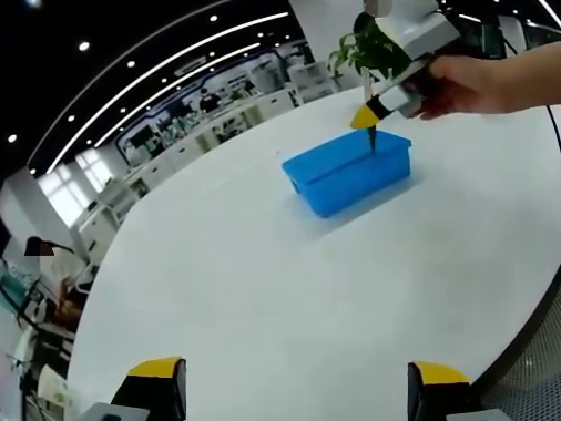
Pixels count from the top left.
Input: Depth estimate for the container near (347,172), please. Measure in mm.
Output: Somewhere near 273 millimeters.
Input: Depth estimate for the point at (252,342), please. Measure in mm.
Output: Somewhere near 195 millimeters.
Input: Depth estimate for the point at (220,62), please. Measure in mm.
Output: Somewhere near 4595 millimeters.
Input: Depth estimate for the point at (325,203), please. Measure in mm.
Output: Somewhere near 286 millimeters.
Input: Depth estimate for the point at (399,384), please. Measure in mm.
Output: Somewhere near 114 millimeters.
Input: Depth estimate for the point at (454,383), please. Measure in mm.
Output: Somewhere near 53 millimeters.
